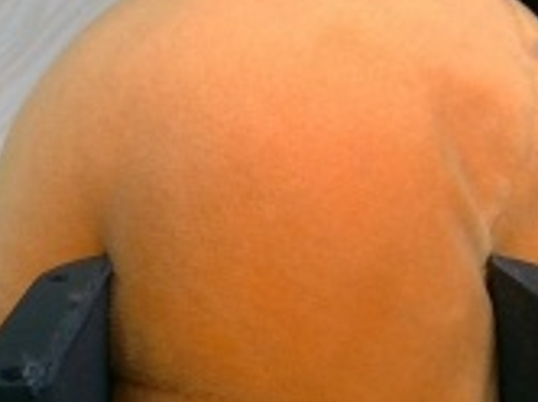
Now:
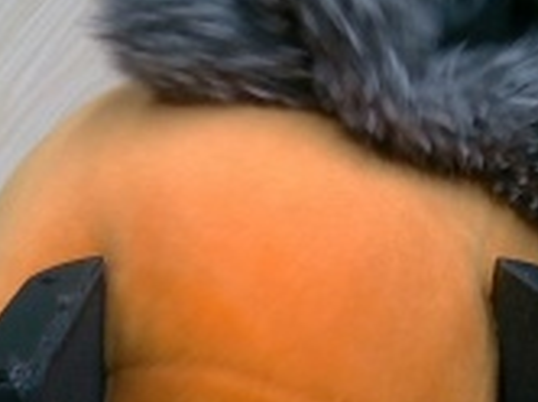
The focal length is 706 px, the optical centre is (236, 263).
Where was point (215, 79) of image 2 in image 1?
out of view
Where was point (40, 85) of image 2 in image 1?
out of view
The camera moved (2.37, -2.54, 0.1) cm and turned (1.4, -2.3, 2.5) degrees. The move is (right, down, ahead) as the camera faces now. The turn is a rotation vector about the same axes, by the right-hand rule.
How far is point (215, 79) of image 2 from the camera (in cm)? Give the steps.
Match in image 1: out of view, so can't triangulate
Depth ≈ 10.6 cm
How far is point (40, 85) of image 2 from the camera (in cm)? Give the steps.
Match in image 1: out of view, so can't triangulate
Depth ≈ 29.7 cm
